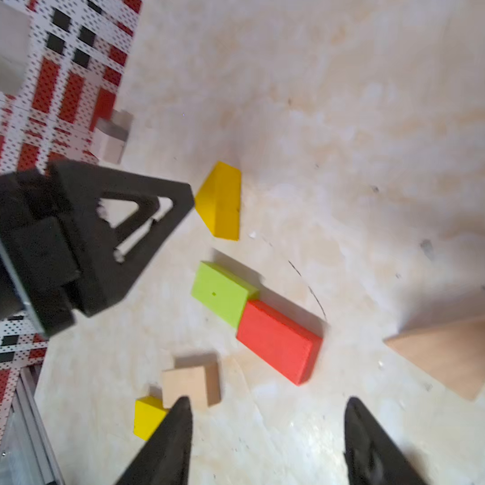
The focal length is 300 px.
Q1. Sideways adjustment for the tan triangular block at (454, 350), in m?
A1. 0.081 metres right to line up with the tan triangular block at (454, 350).

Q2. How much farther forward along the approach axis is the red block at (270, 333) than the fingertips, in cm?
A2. Around 9.6 centimetres to go.

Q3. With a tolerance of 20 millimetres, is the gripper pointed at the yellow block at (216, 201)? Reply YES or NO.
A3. NO

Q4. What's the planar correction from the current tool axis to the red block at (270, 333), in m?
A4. To line the gripper up with the red block at (270, 333) in its own frame, it should move 0.005 metres right and 0.052 metres down.

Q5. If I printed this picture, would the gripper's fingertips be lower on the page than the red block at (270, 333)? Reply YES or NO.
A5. YES.

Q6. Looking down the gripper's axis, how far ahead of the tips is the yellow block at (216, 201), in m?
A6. Roughly 0.161 metres ahead of the tips.

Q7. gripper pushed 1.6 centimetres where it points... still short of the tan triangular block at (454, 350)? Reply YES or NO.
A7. YES

